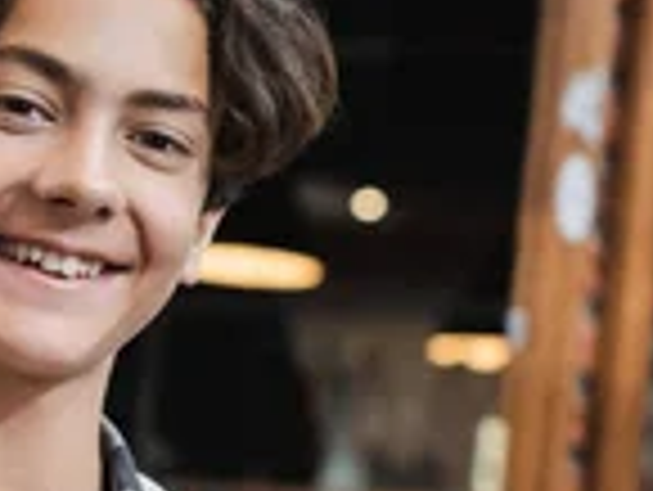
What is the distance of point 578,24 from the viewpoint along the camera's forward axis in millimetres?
4144

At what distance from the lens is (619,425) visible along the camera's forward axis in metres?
4.32

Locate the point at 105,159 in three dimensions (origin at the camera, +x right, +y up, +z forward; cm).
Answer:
(-10, 4, 167)

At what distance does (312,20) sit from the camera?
5.82 ft

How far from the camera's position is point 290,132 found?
5.74 ft

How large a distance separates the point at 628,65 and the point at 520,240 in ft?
0.79

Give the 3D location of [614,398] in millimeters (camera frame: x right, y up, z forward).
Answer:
(337, -179, 4315)

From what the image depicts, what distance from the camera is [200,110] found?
170cm

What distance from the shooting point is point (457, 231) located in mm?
4548

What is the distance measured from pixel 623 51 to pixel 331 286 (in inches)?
22.2

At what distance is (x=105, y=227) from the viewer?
1668 millimetres

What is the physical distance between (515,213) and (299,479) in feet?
2.12

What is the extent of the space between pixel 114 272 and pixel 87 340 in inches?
1.4

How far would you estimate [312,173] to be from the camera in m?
4.16

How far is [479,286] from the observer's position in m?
4.63

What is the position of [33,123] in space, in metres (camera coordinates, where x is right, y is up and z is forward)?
(-0.13, 0.06, 1.67)

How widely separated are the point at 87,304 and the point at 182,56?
4.9 inches
